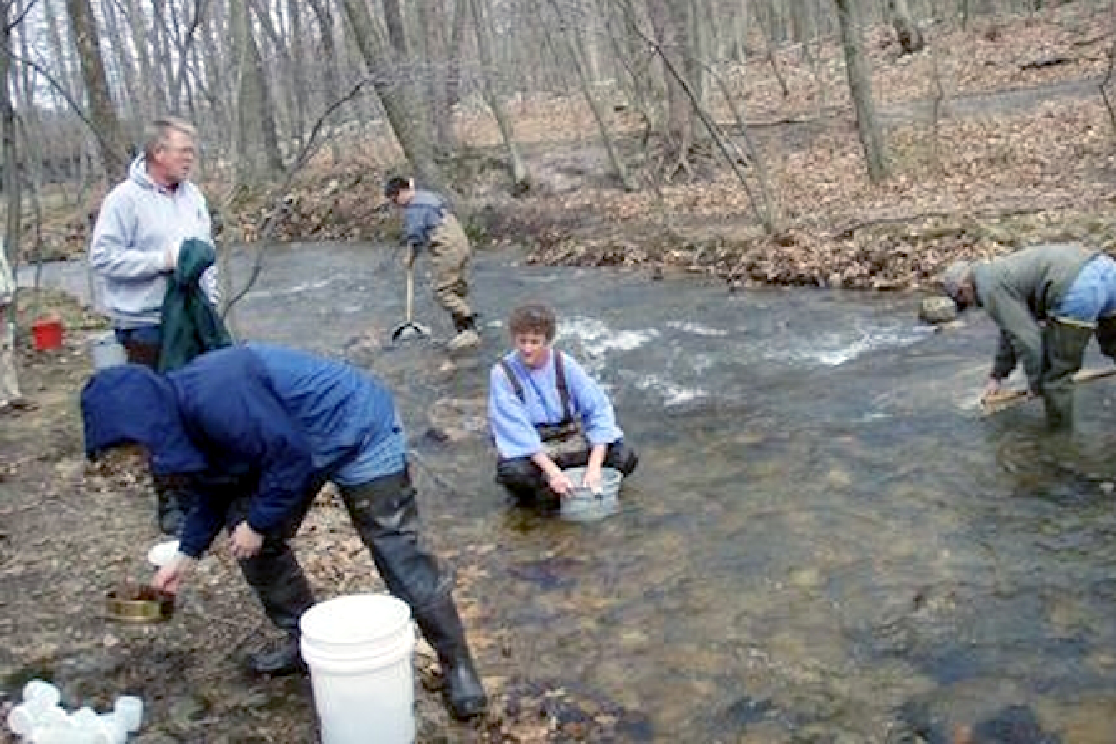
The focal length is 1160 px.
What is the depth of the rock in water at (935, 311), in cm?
1039.1
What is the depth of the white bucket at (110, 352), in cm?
840.6
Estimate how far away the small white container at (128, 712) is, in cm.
415.2
